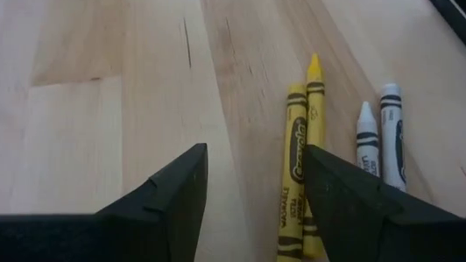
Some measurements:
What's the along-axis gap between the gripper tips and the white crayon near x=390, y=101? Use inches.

~1.0 in.

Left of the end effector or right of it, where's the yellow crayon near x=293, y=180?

Right.

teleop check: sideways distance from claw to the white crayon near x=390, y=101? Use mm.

62 mm right.

